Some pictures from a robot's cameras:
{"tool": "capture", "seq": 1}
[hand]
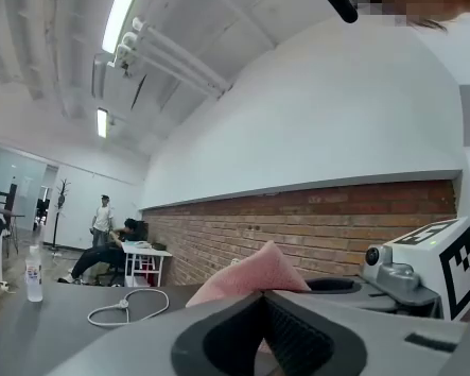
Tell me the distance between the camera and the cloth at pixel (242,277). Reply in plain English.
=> The distance between the lens and the cloth at pixel (242,277) is 0.1 meters.
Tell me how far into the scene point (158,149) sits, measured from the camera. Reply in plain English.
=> The camera sees point (158,149) at a depth of 4.4 meters.
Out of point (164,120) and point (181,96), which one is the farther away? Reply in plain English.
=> For point (164,120) versus point (181,96), the deeper object is point (164,120).
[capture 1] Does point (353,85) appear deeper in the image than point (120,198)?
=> No.
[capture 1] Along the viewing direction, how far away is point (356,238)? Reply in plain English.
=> Measured from the camera, point (356,238) is 0.6 meters away.
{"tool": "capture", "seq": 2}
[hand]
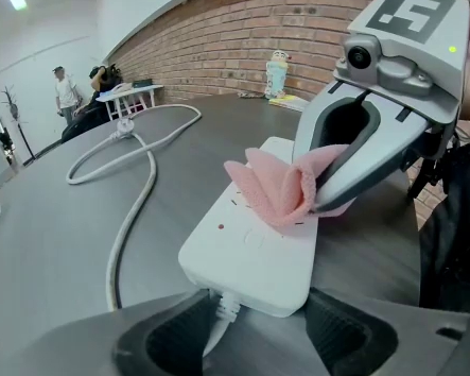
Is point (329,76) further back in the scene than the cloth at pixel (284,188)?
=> Yes.
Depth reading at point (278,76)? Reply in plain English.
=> Seen from the camera, point (278,76) lies at a depth of 0.7 meters.
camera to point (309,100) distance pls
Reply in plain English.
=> Looking through the camera, point (309,100) is about 0.7 meters away.
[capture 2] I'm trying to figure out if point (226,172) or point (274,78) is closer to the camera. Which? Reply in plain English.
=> Of point (226,172) and point (274,78), the shallower in depth is point (226,172).
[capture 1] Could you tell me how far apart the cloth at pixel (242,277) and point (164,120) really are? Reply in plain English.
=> Between the cloth at pixel (242,277) and point (164,120), the distance is 3.9 meters.
